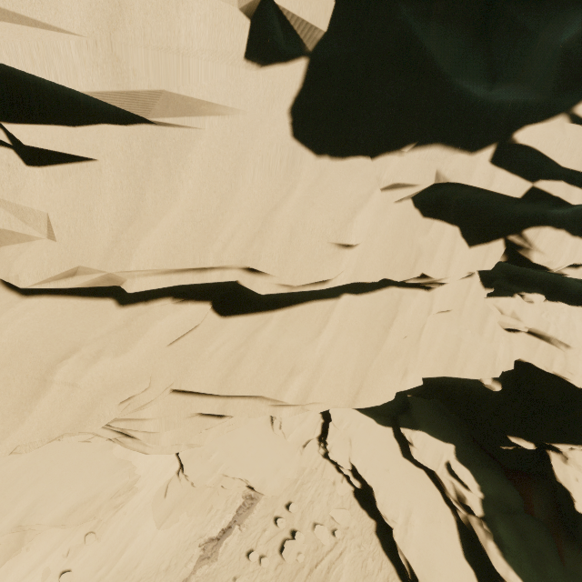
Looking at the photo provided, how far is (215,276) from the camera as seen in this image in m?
5.98

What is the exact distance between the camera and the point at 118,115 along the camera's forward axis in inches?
190

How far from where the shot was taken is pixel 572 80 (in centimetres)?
672

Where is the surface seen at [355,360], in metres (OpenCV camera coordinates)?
(1.69, 1.83, 7.67)

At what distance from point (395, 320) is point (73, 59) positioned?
335 inches

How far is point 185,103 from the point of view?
496cm

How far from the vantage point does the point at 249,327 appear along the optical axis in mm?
7605

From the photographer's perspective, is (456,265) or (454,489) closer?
(456,265)

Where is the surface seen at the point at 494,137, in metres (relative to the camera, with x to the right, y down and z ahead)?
(5.21, -3.93, 7.46)

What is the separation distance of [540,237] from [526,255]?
64cm

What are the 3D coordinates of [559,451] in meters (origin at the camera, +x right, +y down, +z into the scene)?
(12.81, 7.65, 13.87)

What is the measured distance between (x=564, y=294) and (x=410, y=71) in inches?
501

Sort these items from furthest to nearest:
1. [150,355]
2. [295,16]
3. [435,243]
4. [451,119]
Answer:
[435,243] > [451,119] > [150,355] > [295,16]

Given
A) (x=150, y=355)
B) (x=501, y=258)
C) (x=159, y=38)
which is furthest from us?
(x=501, y=258)

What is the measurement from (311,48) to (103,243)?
5.26 meters

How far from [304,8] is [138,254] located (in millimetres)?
4992

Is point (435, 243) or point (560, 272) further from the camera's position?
point (560, 272)

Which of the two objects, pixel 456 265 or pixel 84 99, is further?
pixel 456 265

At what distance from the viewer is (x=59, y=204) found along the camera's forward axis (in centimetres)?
499

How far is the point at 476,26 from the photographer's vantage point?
198 inches

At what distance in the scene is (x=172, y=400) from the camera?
726 centimetres

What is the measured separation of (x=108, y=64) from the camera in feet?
13.5

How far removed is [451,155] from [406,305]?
165 inches
